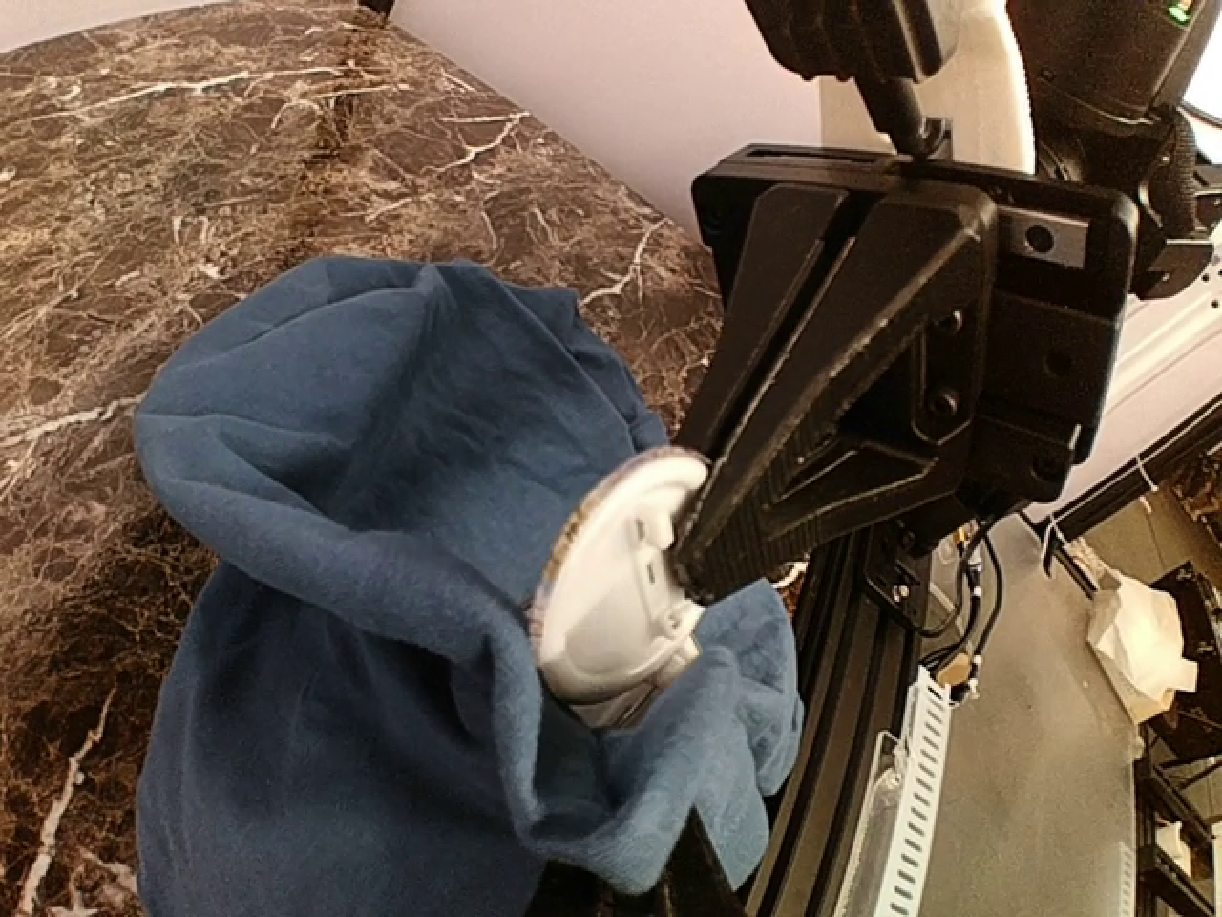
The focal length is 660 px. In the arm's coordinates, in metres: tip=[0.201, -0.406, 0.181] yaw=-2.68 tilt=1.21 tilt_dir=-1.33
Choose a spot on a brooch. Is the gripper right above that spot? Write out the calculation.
Brooch: at (615, 602)
Going straight down, the gripper lands at: (393, 864)
Offset right in the picture ≈ -0.010 m (measured parallel to the ground, though from here the point appears right of the landing spot)
Offset up in the picture ≈ 0.025 m
Picture right, in the arm's axes = (cos(yaw), sin(yaw)) = (cos(-2.68), sin(-2.68)) = (-0.895, -0.445)
Picture up, in the arm's axes = (-sin(yaw), cos(yaw)) = (0.445, -0.895)
Move = offset right × picture right + offset up × picture up = -0.010 × (-0.895, -0.445) + 0.025 × (0.445, -0.895) = (0.020, -0.018) m
Goal = tip + move = (0.201, -0.406) + (0.020, -0.018) = (0.221, -0.424) m
Distance to move = √(0.020² + (-0.018)²) = 0.027 m
Lined up (within 0.02 m)? 0.027 ≥ 0.02, so no
